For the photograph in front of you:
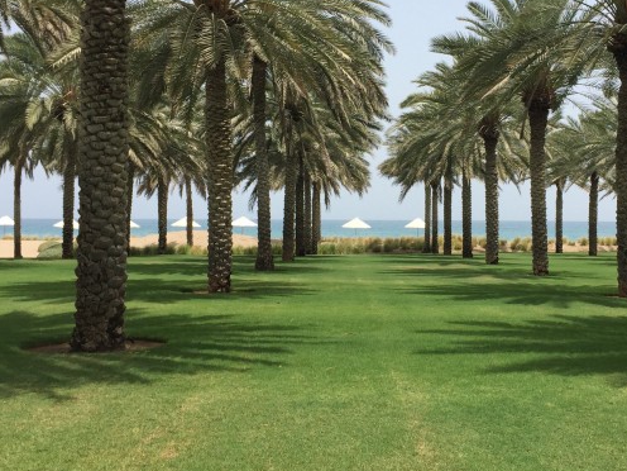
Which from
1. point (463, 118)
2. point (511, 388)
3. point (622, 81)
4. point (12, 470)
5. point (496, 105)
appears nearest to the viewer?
point (12, 470)

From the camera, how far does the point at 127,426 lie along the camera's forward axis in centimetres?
653

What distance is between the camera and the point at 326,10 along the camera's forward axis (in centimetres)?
1952

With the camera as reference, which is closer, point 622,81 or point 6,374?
point 6,374

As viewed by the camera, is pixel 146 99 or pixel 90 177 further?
pixel 146 99

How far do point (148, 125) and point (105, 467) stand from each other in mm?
27722

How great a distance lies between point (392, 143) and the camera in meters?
54.7

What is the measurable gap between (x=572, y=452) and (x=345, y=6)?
14.7 meters

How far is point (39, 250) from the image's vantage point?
137ft

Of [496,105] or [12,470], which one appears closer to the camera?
[12,470]

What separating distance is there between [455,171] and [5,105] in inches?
968

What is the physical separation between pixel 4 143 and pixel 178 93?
59.8 feet

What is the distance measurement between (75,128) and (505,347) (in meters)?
26.2

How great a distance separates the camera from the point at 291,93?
25384mm

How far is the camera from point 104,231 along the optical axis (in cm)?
996

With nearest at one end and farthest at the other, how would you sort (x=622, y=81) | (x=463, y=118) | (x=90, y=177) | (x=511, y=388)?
1. (x=511, y=388)
2. (x=90, y=177)
3. (x=622, y=81)
4. (x=463, y=118)

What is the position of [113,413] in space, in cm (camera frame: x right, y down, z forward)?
(-167, 149, 693)

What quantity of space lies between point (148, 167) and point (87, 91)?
31.3 m

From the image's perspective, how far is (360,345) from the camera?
1009cm

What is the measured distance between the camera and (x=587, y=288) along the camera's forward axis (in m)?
18.8

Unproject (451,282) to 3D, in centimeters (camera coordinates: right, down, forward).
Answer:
(360, 123, 2032)

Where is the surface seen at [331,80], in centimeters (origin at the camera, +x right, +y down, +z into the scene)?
(46, -387, 1945)

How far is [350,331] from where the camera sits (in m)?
11.3
